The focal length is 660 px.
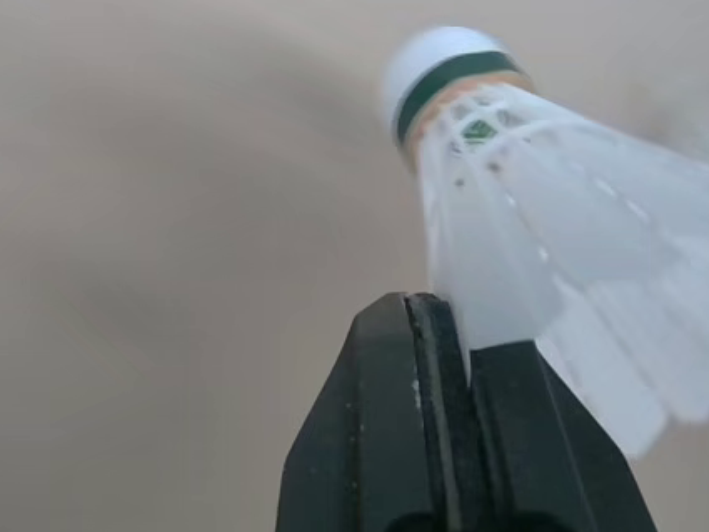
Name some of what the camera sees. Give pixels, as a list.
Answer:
- shuttlecock (588, 255)

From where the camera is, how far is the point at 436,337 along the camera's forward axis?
73 mm

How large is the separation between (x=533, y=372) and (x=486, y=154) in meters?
0.051

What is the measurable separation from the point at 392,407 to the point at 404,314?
1.5 centimetres

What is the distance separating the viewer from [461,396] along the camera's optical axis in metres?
0.067

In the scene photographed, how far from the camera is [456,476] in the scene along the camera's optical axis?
61 mm

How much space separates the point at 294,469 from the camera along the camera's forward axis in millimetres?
64

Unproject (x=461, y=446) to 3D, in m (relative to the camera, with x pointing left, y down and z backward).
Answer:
(-0.010, 0.017, -0.063)

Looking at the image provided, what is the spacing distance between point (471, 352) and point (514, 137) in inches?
2.16

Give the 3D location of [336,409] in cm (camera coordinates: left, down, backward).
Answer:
(0.2, 1.5, -6.8)

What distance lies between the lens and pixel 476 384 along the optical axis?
67 mm

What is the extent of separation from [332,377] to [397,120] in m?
0.068

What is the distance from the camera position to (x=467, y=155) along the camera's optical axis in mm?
109

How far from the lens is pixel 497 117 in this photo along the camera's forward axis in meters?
0.114

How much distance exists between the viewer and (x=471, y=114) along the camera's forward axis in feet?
0.376
